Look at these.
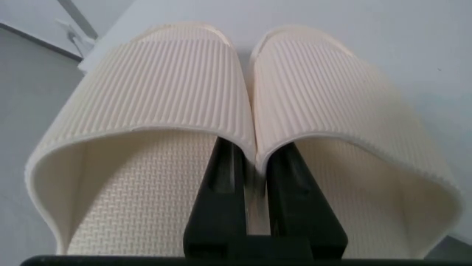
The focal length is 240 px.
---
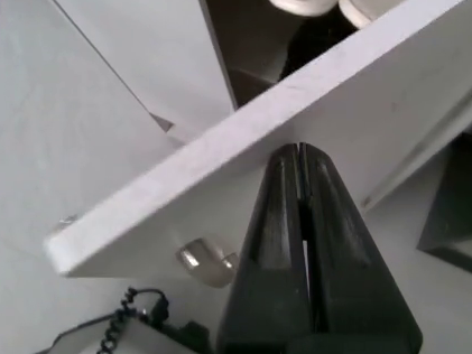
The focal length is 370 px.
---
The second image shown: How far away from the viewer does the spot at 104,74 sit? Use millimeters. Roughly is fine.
1162
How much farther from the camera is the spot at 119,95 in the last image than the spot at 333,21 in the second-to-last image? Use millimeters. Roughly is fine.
859
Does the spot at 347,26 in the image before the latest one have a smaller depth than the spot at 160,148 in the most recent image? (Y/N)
Y
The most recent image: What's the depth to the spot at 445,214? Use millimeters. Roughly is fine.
781
